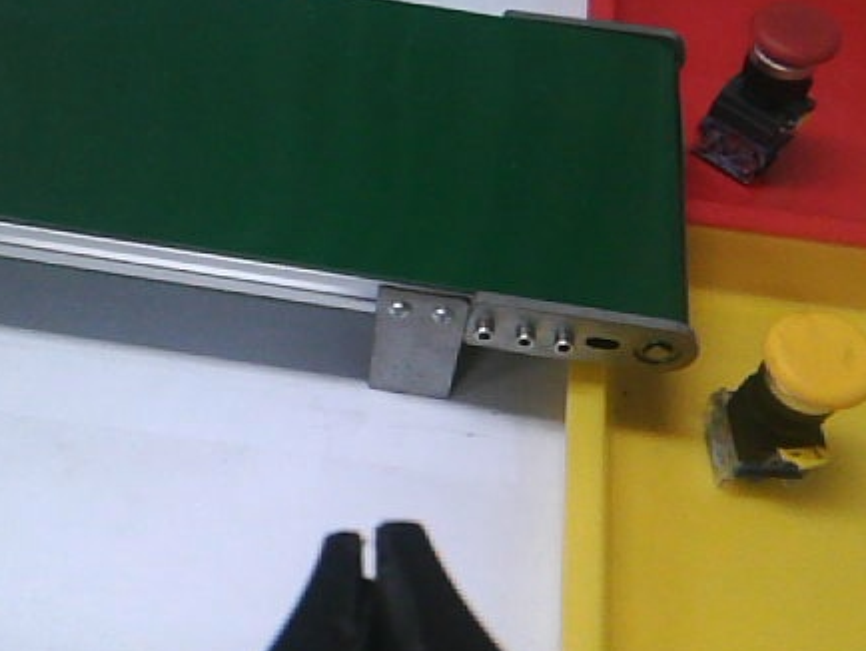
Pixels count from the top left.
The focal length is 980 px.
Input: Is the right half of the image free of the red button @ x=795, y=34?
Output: no
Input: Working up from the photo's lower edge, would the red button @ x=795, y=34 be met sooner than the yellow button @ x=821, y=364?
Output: no
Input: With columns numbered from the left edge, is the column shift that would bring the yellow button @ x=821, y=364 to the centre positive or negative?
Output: negative
